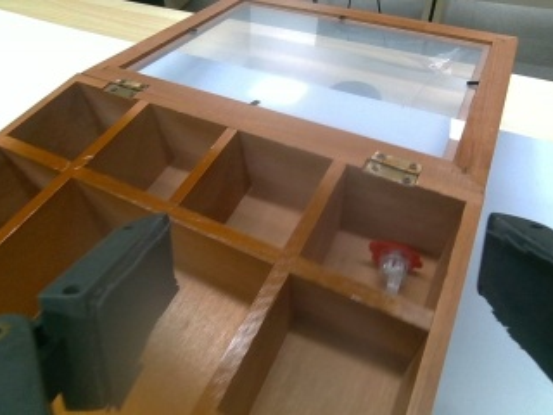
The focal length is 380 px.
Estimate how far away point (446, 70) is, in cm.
27.8
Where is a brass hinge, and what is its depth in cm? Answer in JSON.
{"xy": [386, 166], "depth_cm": 18.4}
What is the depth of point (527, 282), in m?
0.08
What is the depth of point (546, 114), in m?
0.30
